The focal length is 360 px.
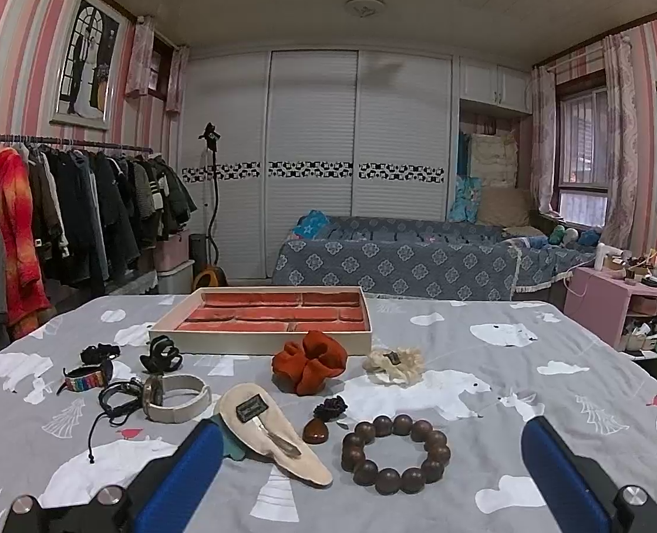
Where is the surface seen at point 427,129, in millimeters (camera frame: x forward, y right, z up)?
(3592, 1016, 1492)

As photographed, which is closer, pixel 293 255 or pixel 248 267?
pixel 293 255

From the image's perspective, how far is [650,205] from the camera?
1.80 meters

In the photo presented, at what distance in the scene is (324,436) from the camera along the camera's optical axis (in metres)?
0.30

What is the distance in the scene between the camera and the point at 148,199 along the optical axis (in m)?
2.26

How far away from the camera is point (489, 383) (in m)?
0.38

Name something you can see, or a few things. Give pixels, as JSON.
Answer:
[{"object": "dark wooden bead bracelet", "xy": [397, 452]}]

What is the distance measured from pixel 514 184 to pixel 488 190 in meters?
0.38

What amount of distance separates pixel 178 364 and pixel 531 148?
4123mm

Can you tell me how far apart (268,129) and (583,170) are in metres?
3.26

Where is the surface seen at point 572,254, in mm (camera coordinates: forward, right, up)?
(1798, 1433, 113)

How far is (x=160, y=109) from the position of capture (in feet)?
10.77

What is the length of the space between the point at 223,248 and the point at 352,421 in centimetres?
375.7

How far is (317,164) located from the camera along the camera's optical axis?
3.72 metres

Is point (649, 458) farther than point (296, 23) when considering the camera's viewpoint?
No

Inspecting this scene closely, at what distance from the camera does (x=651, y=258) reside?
1591mm

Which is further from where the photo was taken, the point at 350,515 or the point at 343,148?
the point at 343,148

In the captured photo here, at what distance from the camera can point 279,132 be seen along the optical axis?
3655 mm
